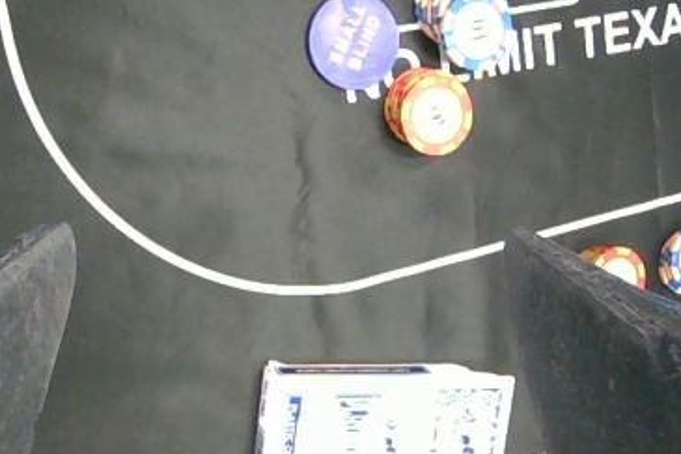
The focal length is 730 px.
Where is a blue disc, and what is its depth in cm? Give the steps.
Pixel: (353, 38)
Edges: (308, 41), (398, 41)
Span in pixels = 398 − 308 = 90 px
Actual span ≈ 4.7 cm
Distance = focal length × actual span / span in pixels = 730 × 4.7 / 90 = 38.1 cm
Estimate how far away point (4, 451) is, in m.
0.118
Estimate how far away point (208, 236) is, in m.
0.352
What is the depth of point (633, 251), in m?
0.432
